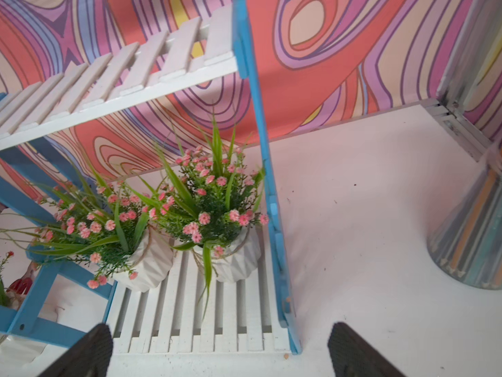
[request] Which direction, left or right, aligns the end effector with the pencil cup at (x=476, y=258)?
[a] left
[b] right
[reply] [b] right
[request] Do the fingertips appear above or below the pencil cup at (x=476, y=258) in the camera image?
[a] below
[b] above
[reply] [a] below
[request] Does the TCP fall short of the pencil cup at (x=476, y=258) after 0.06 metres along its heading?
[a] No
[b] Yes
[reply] [b] Yes
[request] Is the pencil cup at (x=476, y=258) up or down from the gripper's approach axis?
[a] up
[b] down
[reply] [b] down
